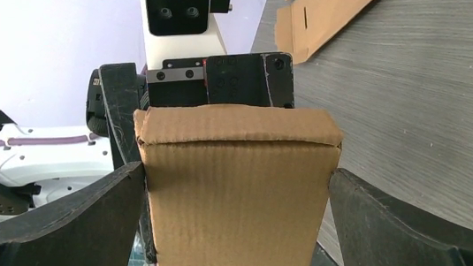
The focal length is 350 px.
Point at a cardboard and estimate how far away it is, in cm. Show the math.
Location: (238, 173)
Endpoints: (151, 213), (324, 207)
Apparent size = sqrt((324 - 151)**2 + (213 - 207)**2) = 173 px
True size ~ 7.7 cm
Depth = focal length * true size / apparent size = 350 * 7.7 / 173 = 15.6 cm
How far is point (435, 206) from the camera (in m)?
0.314
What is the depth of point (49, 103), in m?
0.711
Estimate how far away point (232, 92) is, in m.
0.245
